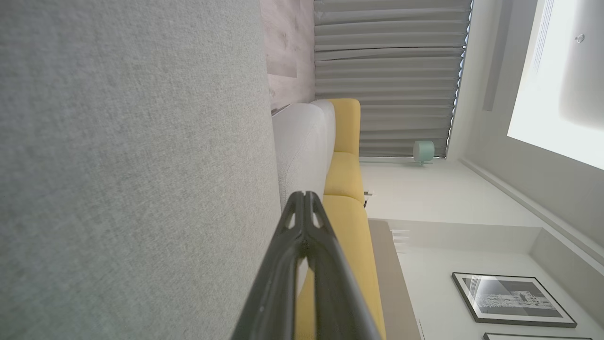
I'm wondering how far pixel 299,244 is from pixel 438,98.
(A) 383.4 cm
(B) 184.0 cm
A

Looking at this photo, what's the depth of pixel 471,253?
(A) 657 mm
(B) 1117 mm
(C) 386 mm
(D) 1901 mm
D

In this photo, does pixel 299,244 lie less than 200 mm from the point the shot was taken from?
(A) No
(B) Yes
B

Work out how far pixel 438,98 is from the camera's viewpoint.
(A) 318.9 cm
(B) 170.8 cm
A

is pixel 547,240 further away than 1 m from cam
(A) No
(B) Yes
B

